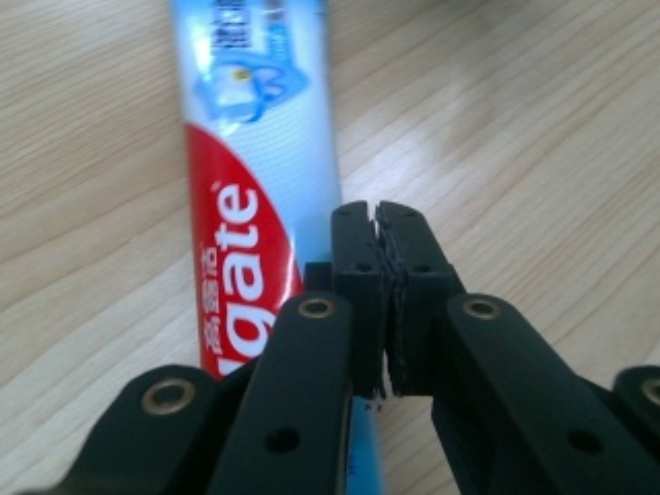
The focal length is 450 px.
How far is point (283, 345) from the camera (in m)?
0.067
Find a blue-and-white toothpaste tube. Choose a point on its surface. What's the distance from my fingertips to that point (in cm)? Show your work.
Where the fingertips would meet: at (384, 255), depth ≈ 11.2 cm
Blue-and-white toothpaste tube: at (252, 42), depth ≈ 13.2 cm
Ahead = object depth − fingertip depth = 13.2 − 11.2 = 2.0 cm
Right of the fingertips ≈ -3.7 cm
Down from the fingertips ≈ -6.3 cm
Straight-line distance = √(ahead² + right² + down²) = √(2.0² + (-3.7)² + (-6.3)²) = 7.6 cm
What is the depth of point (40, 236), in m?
0.131
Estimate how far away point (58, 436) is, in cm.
11.5
